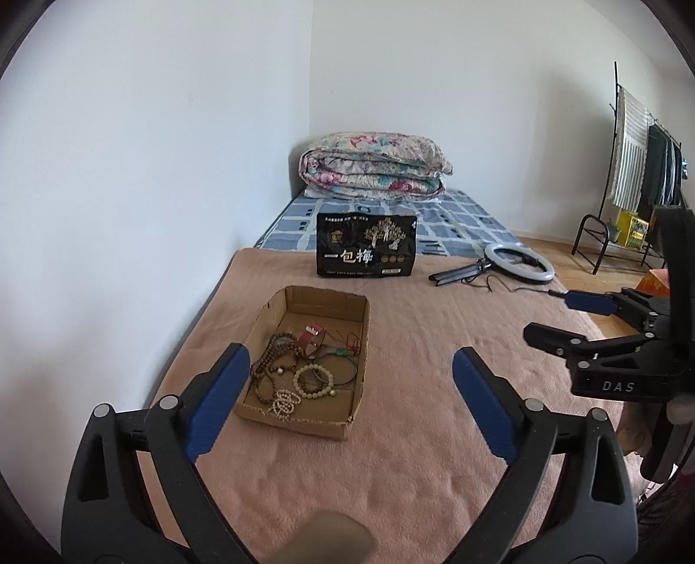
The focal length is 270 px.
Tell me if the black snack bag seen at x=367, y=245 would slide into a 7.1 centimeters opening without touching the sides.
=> No.
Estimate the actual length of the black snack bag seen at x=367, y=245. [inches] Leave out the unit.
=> 9.2
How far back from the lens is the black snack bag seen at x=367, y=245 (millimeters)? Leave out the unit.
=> 611
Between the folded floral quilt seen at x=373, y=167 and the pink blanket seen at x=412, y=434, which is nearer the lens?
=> pink blanket
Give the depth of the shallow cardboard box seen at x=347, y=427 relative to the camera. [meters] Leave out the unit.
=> 0.273
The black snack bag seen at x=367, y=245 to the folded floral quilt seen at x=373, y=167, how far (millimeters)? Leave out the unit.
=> 719
